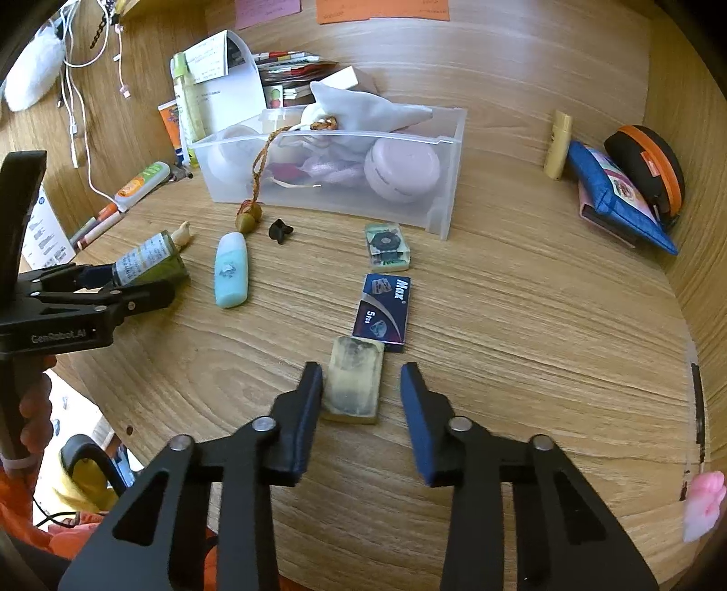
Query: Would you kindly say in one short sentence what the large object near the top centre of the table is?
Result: It is a clear plastic bin with various items inside.
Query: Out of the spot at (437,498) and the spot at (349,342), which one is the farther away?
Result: the spot at (349,342)
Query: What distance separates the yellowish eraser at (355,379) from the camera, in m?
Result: about 0.119 m
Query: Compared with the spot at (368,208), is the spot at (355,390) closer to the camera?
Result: yes
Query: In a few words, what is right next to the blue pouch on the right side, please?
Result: A round black-and-orange case.
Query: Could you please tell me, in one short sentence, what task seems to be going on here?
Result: A gripper seems to be picking up or placing a small worn block on a table.
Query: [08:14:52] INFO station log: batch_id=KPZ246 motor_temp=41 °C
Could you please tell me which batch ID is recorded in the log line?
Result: The recorded batch ID is KPZ246.
